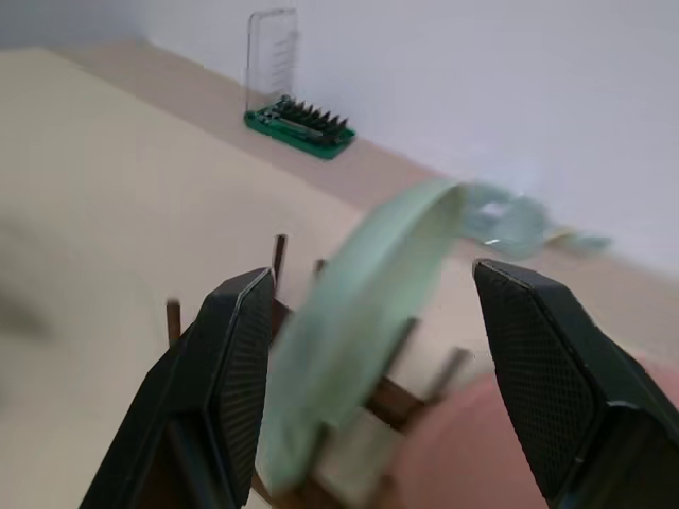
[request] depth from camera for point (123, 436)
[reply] 58 millimetres
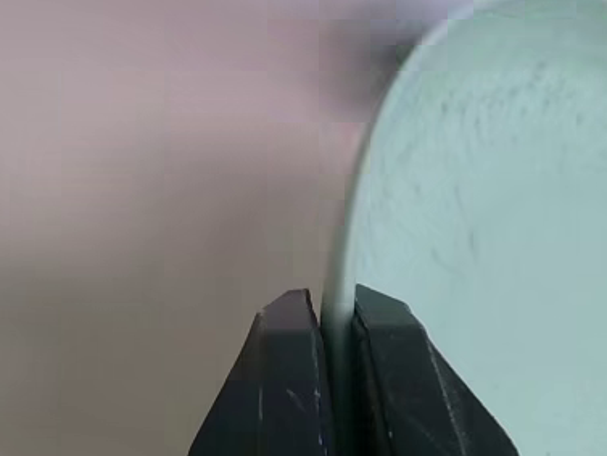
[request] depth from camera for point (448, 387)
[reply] 72 millimetres
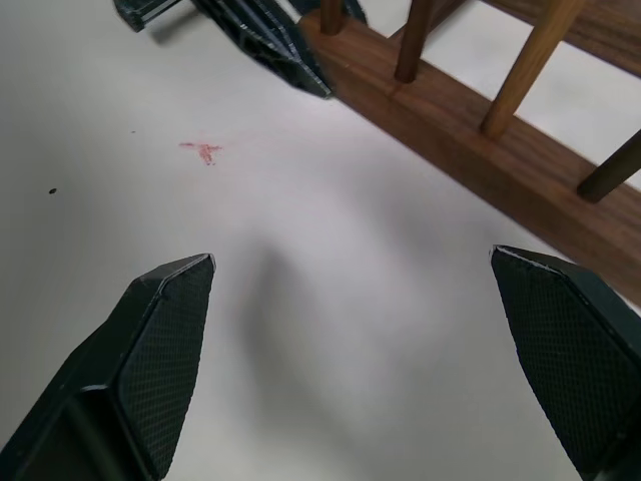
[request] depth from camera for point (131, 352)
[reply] 61 millimetres
